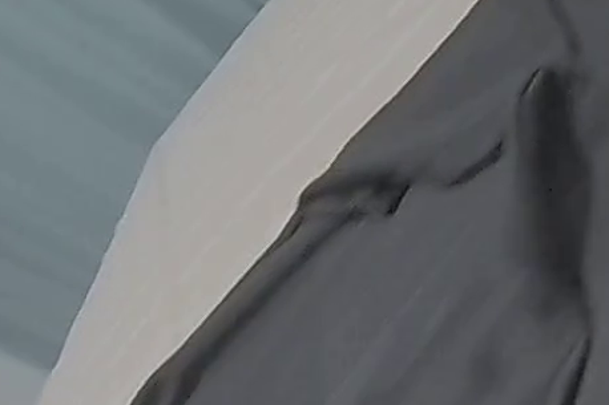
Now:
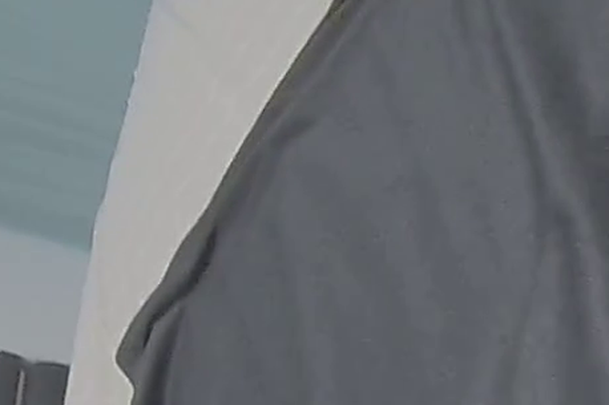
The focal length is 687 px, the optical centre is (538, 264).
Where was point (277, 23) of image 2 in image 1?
[223, 255]
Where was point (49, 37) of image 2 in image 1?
[46, 159]
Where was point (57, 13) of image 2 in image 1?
[57, 136]
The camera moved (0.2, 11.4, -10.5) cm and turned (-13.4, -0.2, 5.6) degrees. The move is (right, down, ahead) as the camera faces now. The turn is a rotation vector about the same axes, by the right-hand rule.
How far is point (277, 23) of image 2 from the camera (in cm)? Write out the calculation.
In image 1: (223, 255)
Lens distortion: too large to triangulate
Depth by eye ~ 53.5 cm
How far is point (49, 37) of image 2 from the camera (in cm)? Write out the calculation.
In image 1: (46, 159)
Lens distortion: too large to triangulate
Depth by eye ~ 159.8 cm
